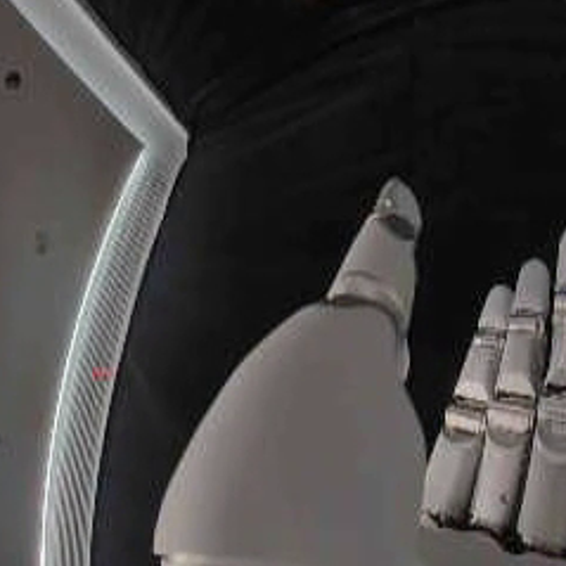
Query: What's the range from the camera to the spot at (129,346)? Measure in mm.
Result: 1446
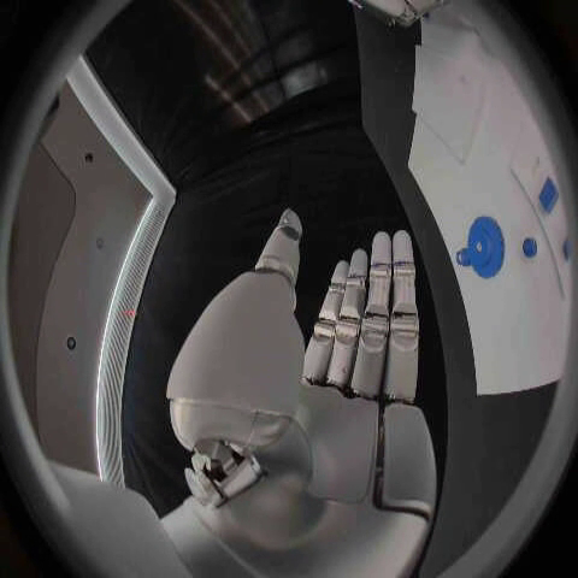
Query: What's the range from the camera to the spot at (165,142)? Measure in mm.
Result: 1040
